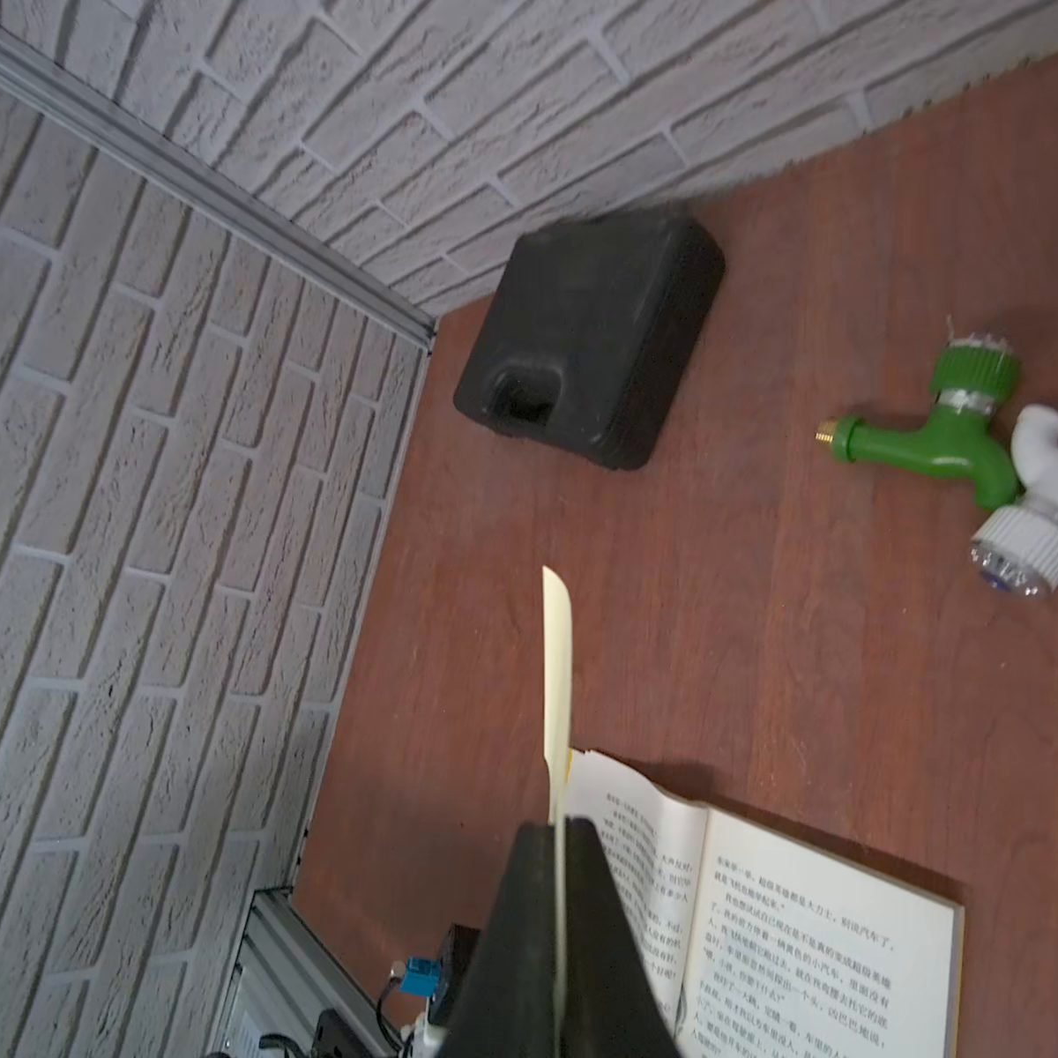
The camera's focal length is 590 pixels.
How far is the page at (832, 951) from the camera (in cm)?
30.6
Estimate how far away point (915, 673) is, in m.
0.327
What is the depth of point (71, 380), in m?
0.615
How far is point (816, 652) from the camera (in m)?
0.366
